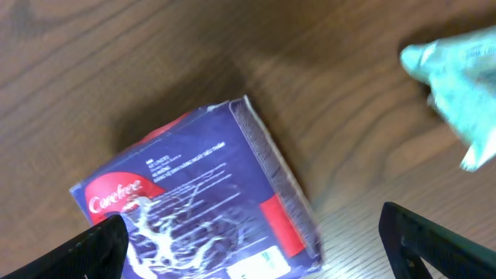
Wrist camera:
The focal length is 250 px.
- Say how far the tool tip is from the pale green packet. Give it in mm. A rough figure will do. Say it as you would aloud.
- one hundred sixty-two millimetres
